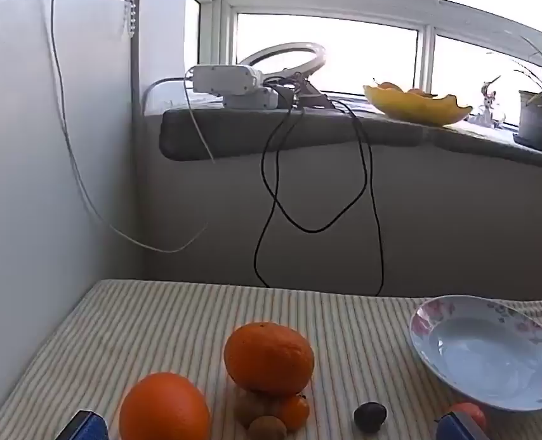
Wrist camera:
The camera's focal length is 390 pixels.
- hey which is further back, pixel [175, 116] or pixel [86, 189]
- Pixel [175, 116].
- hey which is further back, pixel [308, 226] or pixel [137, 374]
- Pixel [308, 226].
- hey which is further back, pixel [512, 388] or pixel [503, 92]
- Pixel [503, 92].
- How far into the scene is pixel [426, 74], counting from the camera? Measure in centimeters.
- 126.9 cm.
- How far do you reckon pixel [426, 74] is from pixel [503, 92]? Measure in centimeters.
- 30.0 cm.
